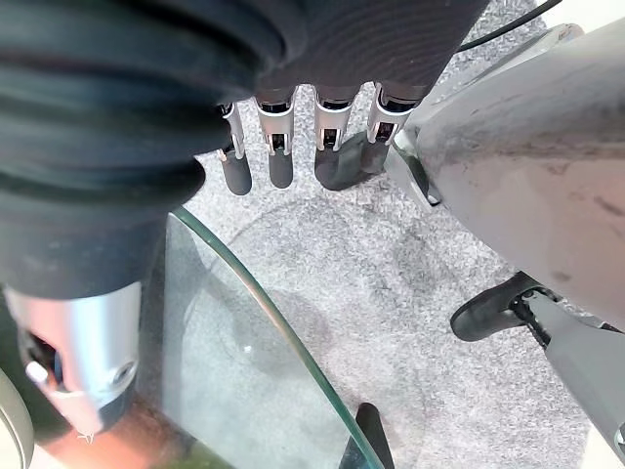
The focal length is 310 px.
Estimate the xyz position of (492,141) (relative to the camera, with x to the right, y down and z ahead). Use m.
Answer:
(0.056, -0.032, 0.089)

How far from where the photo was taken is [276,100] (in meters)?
0.113

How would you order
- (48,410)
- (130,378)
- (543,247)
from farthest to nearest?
1. (48,410)
2. (543,247)
3. (130,378)

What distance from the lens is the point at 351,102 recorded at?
116mm

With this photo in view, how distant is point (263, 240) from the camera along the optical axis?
61.9 centimetres

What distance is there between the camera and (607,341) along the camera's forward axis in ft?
1.036

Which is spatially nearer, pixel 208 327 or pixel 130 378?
pixel 130 378

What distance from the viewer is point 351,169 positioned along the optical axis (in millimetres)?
517

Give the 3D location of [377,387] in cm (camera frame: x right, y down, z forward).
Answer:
(17.5, 29.6, 67.6)

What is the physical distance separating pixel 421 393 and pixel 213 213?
0.572m

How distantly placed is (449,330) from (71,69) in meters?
0.670

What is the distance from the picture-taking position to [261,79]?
61 millimetres

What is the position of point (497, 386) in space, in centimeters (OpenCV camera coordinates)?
(39.7, 26.7, 61.5)

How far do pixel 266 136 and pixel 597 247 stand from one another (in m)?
0.123

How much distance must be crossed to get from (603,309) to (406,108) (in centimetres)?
8.0

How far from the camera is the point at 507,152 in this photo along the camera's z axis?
0.083 m

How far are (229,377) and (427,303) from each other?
47.8 centimetres

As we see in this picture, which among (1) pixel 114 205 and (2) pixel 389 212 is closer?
(1) pixel 114 205

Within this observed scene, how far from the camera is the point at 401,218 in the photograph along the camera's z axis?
0.550 metres

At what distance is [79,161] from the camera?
0.038m

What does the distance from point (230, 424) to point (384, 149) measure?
0.828 metres

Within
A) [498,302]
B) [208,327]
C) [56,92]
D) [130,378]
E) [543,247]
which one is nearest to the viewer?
[56,92]

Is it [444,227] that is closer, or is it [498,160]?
[498,160]
